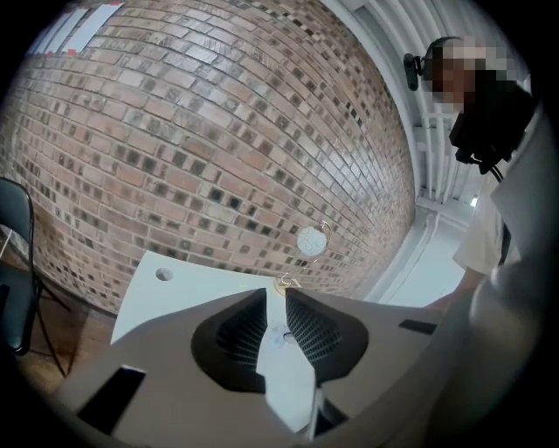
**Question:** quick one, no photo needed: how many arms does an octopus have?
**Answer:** An octopus has eight arms.

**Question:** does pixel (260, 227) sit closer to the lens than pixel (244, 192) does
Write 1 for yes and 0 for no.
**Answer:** 0

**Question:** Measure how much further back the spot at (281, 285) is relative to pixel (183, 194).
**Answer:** 9.1 inches

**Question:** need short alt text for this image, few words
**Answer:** Wrist-camera view of gripper, white table and brick wall

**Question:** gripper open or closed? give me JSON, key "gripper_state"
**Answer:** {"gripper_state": "open"}

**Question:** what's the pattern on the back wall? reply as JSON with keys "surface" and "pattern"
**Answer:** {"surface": "wall", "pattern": "brick"}

